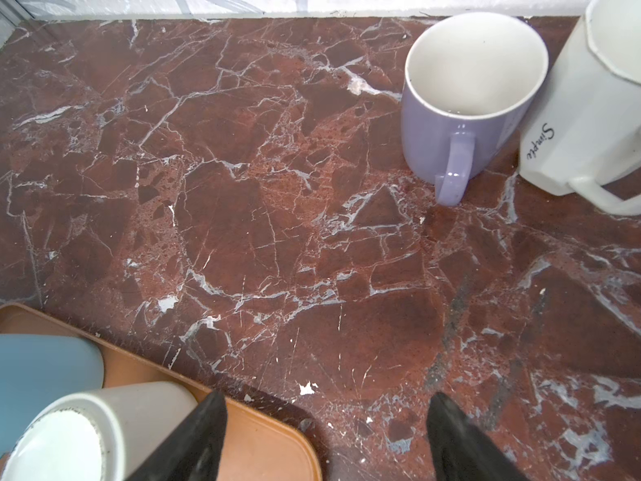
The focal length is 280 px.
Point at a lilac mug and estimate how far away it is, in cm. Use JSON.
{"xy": [475, 68], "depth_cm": 22.1}
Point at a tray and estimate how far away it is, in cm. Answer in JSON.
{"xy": [268, 456], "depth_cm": 20.6}
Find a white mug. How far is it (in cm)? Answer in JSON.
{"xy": [628, 99], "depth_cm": 13.7}
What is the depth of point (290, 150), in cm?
29.8
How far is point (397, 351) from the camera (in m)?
0.216
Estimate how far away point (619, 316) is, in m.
0.196
